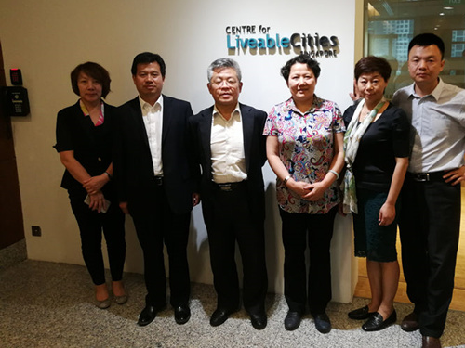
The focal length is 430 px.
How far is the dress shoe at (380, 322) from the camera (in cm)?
265.8
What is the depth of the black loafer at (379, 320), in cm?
265.8
